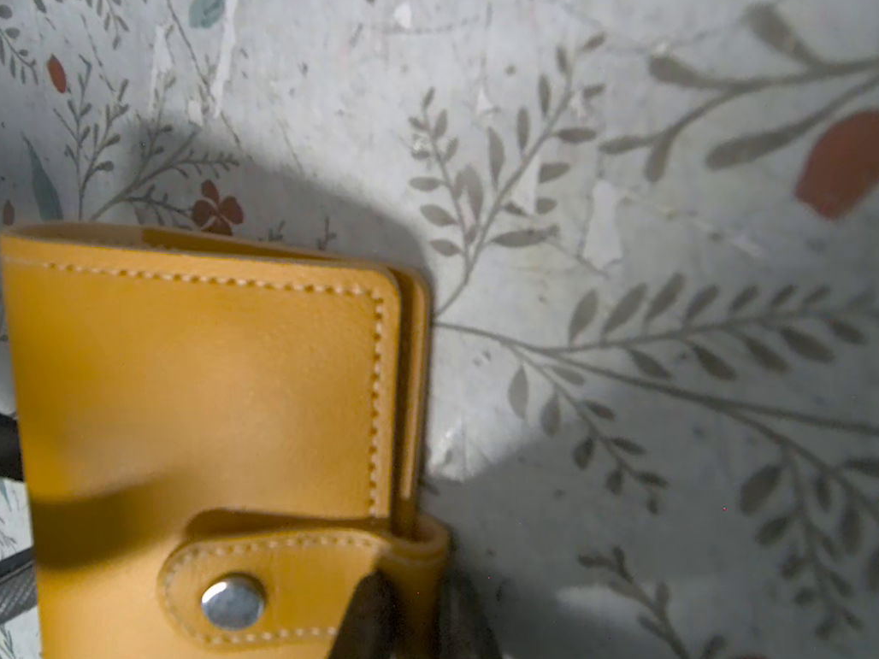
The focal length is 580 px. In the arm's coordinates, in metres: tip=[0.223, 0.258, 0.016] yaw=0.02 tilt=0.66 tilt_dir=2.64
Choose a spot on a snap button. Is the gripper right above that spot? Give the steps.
Snap button: at (233, 599)
Spot straight below the gripper: (413, 607)
Gap right in the picture ≈ -0.025 m
Gap up in the picture ≈ 0.000 m
Picture right, in the arm's axes = (cos(yaw), sin(yaw)) = (cos(0.02), sin(0.02)) = (1.000, 0.020)
Picture up, in the arm's axes = (-sin(yaw), cos(yaw)) = (-0.020, 1.000)
Move = gap right * picture right + gap up * picture up = -0.025 * (1.000, 0.020) + 0.000 * (-0.020, 1.000) = (-0.025, -0.001) m
New position = tip + move = (0.223, 0.258) + (-0.025, -0.001) = (0.198, 0.257) m
Distance to move = sqrt((-0.025)^2 + (-0.001)^2) = 0.025 m
Lined up (within 0.02 m)? 0.025 >= 0.02, so no
